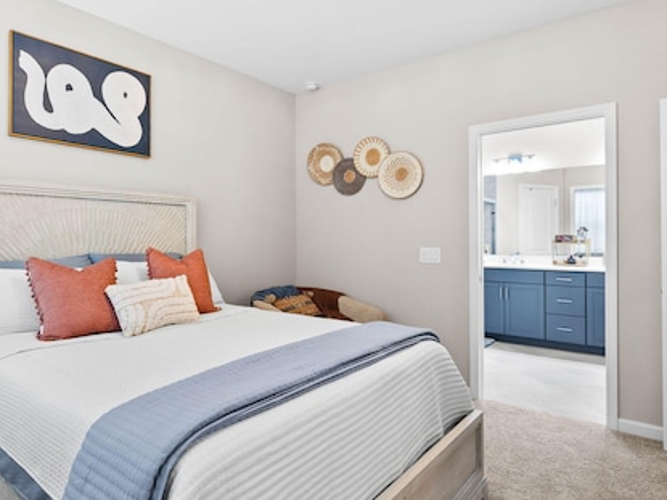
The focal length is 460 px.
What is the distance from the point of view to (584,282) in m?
4.80

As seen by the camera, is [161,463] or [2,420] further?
[2,420]

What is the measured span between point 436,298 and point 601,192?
3082 mm

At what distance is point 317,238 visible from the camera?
423 centimetres

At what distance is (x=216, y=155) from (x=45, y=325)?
2.01m

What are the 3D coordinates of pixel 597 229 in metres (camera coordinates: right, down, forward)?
(2.95, -0.25, 5.58)

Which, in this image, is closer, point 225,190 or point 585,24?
point 585,24

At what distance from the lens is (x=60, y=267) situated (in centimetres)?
208

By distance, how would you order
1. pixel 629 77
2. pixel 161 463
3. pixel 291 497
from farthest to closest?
pixel 629 77 > pixel 291 497 > pixel 161 463

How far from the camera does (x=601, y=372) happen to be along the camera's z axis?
14.1 feet

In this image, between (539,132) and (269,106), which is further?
(539,132)

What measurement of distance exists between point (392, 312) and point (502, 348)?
76.9 inches

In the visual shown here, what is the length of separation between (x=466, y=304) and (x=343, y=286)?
1072 mm

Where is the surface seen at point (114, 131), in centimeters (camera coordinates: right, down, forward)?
(-142, -77, 284)

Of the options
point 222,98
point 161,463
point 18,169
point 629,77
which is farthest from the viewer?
point 222,98

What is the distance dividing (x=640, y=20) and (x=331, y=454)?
10.0 feet

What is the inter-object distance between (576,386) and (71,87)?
4241 millimetres

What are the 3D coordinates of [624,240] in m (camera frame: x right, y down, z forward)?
(1.72, -0.06, 2.97)

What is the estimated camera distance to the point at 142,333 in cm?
208

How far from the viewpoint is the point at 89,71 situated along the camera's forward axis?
2681 millimetres

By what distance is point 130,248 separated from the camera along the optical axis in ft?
9.49

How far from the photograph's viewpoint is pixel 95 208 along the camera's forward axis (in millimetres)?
2707

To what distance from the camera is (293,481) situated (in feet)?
3.77
